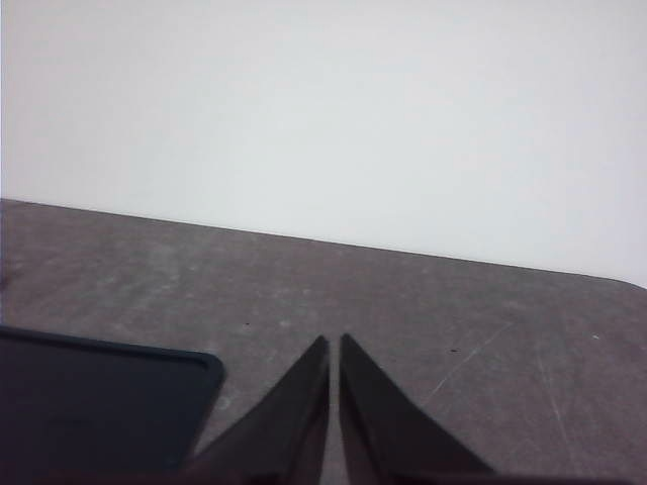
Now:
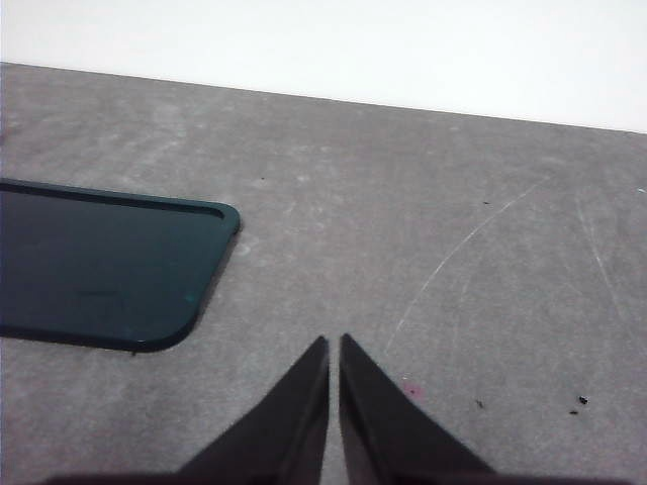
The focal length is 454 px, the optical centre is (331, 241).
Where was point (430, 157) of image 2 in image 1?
[402, 300]
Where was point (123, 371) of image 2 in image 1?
out of view
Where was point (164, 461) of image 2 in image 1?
out of view
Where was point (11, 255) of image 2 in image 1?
[6, 409]
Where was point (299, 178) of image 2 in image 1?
[281, 323]
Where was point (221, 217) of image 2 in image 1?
[205, 368]
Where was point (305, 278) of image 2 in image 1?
hidden
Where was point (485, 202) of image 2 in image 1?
[453, 350]
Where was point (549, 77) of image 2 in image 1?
[507, 227]
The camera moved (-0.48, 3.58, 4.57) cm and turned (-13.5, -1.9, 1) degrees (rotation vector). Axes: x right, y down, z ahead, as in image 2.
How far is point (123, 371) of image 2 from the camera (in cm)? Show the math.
Match in image 1: out of view, so can't triangulate
Depth ≈ 24.7 cm
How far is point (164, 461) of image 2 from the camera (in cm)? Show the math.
Match in image 1: out of view, so can't triangulate
Depth ≈ 20.8 cm
